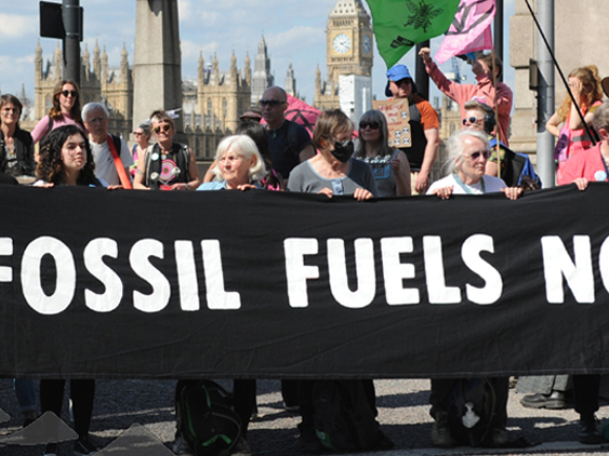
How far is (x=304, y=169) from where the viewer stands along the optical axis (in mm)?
7570

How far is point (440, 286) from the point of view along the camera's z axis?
283 inches

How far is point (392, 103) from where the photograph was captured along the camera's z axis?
1004 centimetres

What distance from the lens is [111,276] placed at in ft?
22.8

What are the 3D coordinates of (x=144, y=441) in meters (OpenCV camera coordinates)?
(-0.89, 1.19, 7.47)

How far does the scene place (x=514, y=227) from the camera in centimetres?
729

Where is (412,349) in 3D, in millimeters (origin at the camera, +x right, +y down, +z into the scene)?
(566, 638, 7127)

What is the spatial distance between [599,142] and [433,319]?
1859 mm

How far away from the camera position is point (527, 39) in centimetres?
1395

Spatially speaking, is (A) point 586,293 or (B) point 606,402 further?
(B) point 606,402

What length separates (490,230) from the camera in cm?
728

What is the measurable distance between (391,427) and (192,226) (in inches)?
71.2

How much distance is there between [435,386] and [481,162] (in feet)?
4.45

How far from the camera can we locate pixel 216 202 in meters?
7.13

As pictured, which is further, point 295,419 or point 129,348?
point 295,419

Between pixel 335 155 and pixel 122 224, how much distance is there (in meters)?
1.30

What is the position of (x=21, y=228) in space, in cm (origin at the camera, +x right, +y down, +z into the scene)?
(-146, 0, 687)

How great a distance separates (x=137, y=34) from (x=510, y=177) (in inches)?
406

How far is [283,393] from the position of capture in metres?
8.61

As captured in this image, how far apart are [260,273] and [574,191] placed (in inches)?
69.4
